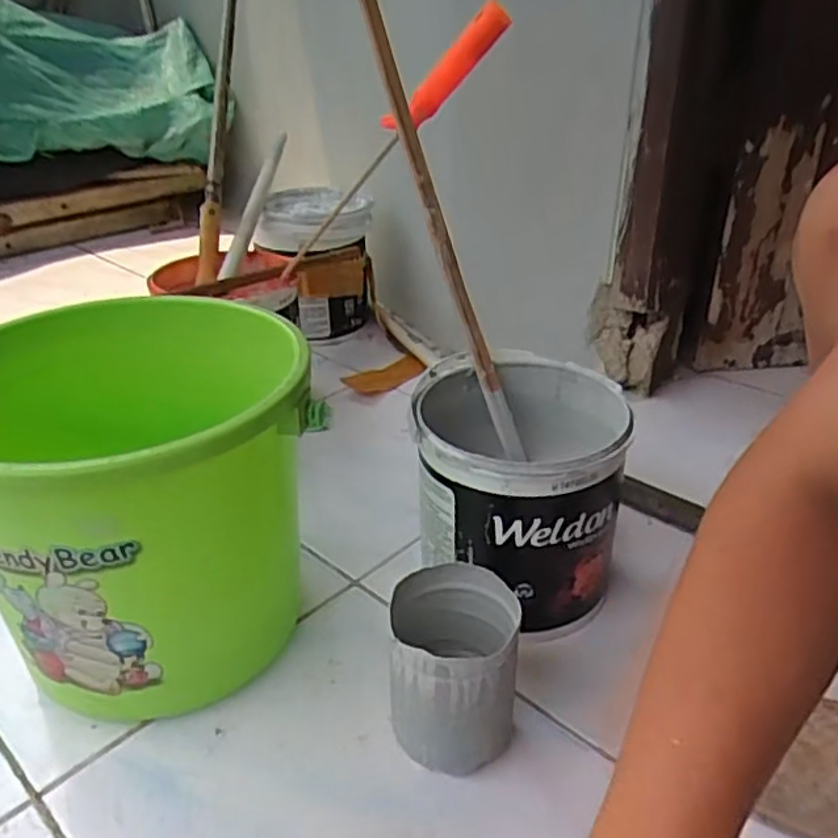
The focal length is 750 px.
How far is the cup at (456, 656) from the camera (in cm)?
52.5
